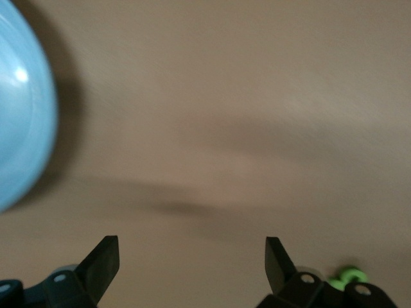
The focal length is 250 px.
**Sideways adjustment for the blue plate at (20, 108)?**
left 13.8 cm

**Along the approach vector, what's the offset from the TCP to the blue plate at (20, 108)?**
roughly 4.0 cm

